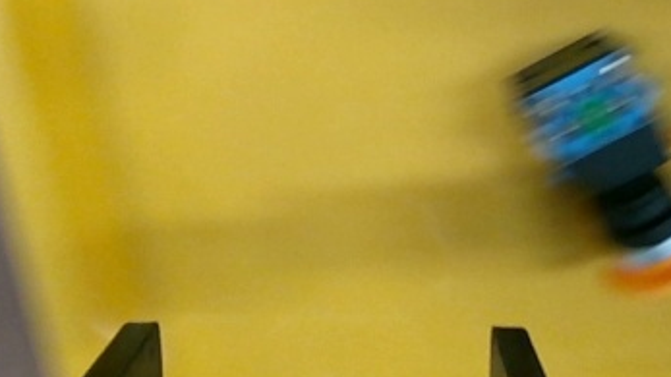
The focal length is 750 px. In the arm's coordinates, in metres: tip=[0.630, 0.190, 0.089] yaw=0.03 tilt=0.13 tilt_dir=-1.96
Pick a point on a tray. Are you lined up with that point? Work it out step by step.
Tray: at (240, 4)
Where the gripper would land: (359, 202)
Error right in the picture ≈ -0.036 m
Error up in the picture ≈ 0.067 m
Picture right, in the arm's axes = (cos(yaw), sin(yaw)) = (cos(0.03), sin(0.03)) = (1.000, 0.030)
Picture up, in the arm's axes = (-sin(yaw), cos(yaw)) = (-0.030, 1.000)
Move = error right · picture right + error up · picture up = -0.036 · (1.000, 0.030) + 0.067 · (-0.030, 1.000) = (-0.038, 0.066) m
Goal = tip + move = (0.630, 0.190) + (-0.038, 0.066) = (0.592, 0.256) m
Distance to move = √((-0.038)² + 0.066²) = 0.076 m
Lined up (within 0.02 m)? 0.076 ≥ 0.02, so no
